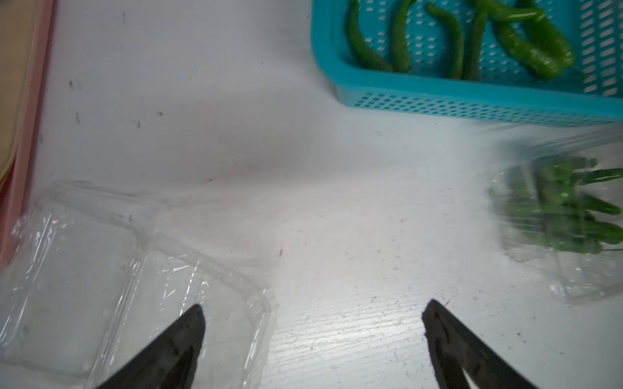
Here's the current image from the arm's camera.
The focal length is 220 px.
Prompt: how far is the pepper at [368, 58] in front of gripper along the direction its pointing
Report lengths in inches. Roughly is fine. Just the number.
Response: 8

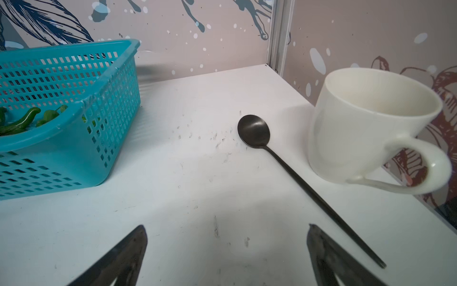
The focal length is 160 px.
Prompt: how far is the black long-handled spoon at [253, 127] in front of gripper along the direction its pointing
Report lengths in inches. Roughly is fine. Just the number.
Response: 7

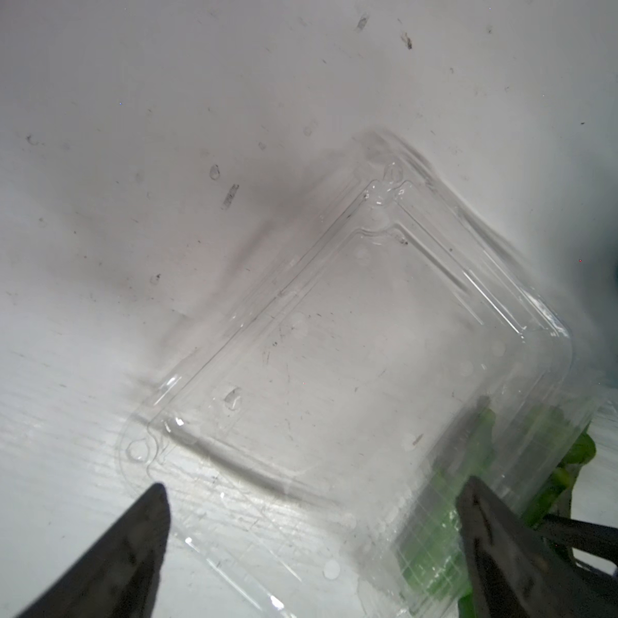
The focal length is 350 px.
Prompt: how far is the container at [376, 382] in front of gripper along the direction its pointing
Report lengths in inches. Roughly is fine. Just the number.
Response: 3

